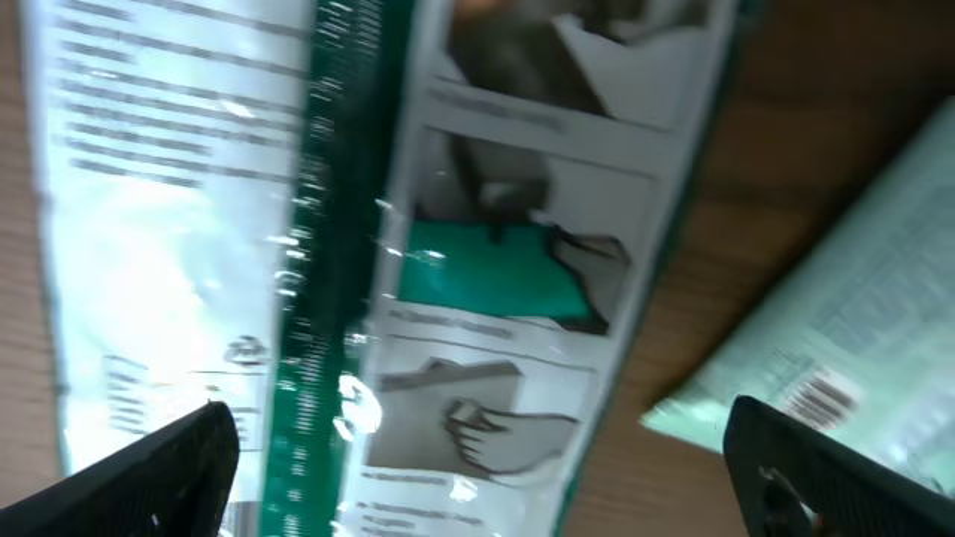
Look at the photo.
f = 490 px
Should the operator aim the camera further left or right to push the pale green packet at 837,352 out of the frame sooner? left
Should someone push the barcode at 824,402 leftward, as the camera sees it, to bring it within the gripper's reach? yes
